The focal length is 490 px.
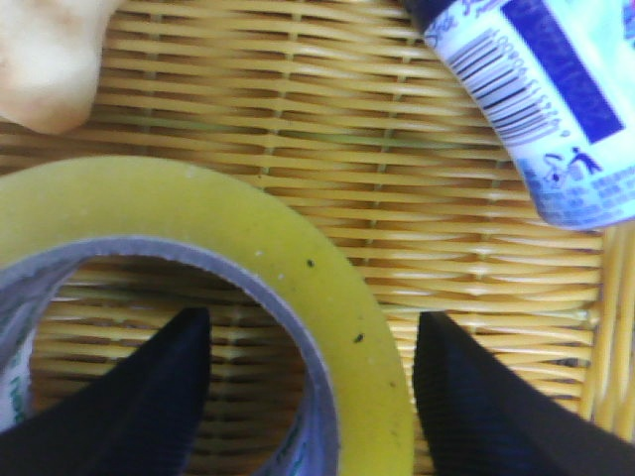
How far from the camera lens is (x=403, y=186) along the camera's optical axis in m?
0.147

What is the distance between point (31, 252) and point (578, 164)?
0.114m

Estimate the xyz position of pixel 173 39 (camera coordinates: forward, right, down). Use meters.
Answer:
(0.139, -0.040, -0.053)

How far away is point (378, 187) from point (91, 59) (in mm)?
83

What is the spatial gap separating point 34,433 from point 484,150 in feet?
0.428

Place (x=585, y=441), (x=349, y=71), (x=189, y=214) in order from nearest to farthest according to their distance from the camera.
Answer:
(x=585, y=441) → (x=189, y=214) → (x=349, y=71)

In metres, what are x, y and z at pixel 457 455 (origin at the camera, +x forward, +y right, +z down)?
(0.074, 0.022, 0.034)

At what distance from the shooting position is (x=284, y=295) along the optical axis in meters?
0.095

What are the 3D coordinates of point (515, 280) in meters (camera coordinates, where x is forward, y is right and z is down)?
(0.150, 0.061, 0.016)

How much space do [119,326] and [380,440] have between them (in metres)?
0.085

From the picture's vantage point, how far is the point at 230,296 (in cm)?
14.4

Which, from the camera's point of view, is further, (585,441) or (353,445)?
(353,445)

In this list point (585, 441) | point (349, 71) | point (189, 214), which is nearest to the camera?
point (585, 441)

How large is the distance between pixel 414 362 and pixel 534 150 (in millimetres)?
59

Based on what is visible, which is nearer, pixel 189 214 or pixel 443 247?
pixel 189 214

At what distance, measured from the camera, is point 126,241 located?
0.300 ft

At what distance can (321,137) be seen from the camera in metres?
0.144

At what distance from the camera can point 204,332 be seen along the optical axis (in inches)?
3.86

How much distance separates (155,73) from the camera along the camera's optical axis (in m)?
0.139

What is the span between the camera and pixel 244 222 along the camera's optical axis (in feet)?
0.307

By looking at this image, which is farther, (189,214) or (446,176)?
(446,176)

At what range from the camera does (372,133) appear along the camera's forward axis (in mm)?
145

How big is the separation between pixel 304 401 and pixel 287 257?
0.223ft
